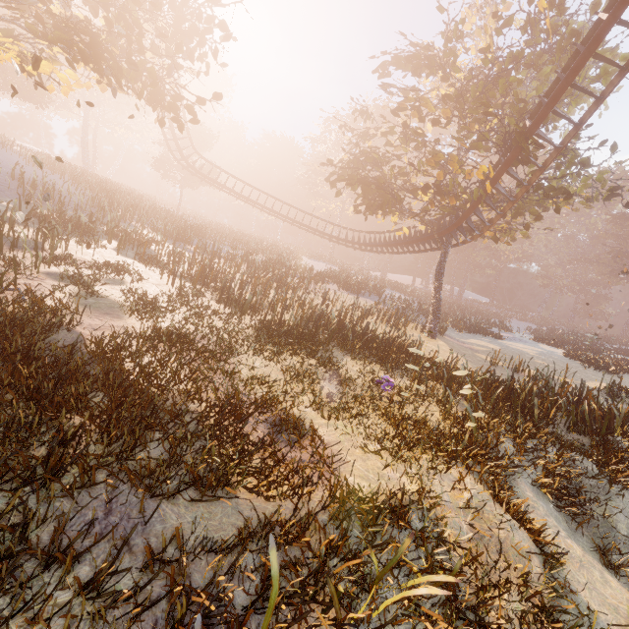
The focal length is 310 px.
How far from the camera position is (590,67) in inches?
607

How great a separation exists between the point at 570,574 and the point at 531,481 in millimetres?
1923

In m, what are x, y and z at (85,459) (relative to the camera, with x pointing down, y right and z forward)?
(1.76, -2.77, 3.82)

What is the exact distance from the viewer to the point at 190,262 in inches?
615

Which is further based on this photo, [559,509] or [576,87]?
[576,87]

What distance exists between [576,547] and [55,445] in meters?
9.01

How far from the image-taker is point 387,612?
143 inches

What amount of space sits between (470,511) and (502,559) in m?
0.80

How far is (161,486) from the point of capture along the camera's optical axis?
3.76 meters

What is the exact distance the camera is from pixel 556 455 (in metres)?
7.55

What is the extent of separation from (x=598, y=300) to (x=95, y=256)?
3101 inches

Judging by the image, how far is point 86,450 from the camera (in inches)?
161

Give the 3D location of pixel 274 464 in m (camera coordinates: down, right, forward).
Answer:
(2.65, -0.70, 5.57)

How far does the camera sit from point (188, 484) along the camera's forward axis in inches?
167

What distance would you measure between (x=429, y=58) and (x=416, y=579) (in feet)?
70.9

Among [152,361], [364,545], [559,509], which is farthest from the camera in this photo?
[559,509]

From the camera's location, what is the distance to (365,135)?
22250mm

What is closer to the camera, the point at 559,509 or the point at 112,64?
the point at 559,509

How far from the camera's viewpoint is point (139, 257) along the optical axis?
1472 cm

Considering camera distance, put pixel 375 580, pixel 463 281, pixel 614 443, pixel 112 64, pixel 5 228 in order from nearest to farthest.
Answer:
pixel 375 580 < pixel 614 443 < pixel 112 64 < pixel 5 228 < pixel 463 281

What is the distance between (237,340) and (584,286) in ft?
287

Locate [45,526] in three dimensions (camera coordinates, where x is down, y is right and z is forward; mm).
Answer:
(2106, -2673, 3127)

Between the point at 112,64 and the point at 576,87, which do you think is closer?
the point at 112,64
